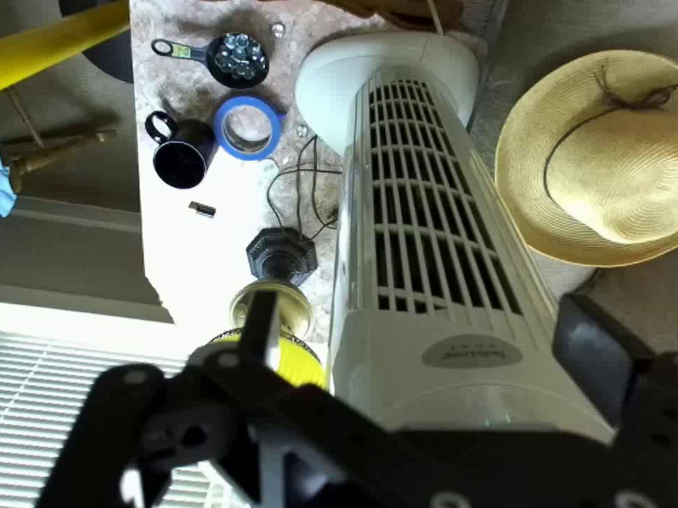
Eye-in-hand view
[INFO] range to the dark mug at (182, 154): 0.760 m.
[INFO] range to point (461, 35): 0.745 m.
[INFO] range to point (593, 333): 0.142 m.
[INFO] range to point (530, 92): 0.661 m.
